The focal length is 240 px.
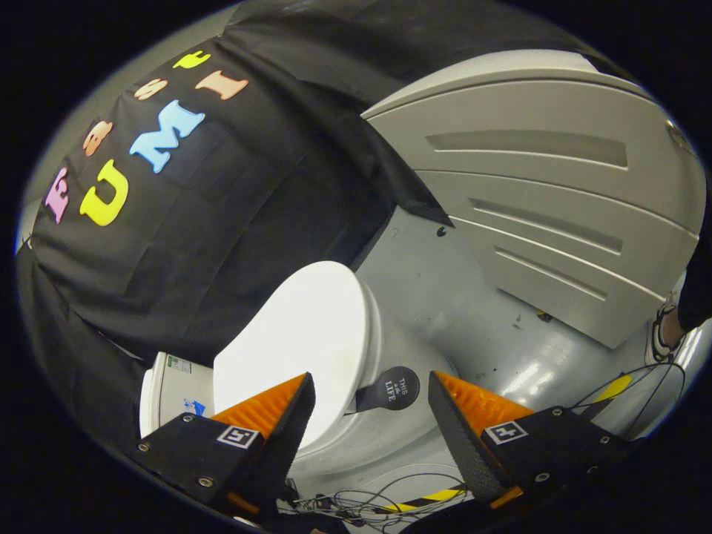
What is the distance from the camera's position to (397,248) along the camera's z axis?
0.985m

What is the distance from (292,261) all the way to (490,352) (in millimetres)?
904

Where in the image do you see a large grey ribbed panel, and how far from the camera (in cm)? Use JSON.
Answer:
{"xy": [544, 193], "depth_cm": 17.6}

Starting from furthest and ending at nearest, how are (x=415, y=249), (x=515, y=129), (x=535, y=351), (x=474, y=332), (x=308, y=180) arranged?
(x=308, y=180), (x=415, y=249), (x=474, y=332), (x=535, y=351), (x=515, y=129)

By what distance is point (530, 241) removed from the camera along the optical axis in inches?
10.58

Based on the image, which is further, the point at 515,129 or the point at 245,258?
the point at 245,258

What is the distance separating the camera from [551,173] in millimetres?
147

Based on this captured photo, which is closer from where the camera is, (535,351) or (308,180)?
(535,351)

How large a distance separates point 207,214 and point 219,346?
0.711 metres

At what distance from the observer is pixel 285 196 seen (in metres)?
1.006

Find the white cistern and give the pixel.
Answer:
(177, 386)

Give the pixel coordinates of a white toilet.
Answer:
[345,437]

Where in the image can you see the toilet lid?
[296, 341]

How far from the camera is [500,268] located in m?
0.434

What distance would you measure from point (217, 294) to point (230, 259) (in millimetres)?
193

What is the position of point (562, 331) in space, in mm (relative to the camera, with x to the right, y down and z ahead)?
(483, 169, 399)

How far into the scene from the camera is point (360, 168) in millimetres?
1122

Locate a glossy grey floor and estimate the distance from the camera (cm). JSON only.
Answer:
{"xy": [478, 326], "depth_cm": 58.0}

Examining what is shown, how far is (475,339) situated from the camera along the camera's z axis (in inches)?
22.24

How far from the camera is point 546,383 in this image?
0.363 metres

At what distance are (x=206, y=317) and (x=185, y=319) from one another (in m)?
0.112

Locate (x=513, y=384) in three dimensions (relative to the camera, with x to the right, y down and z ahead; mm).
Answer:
(370, 319, 422)
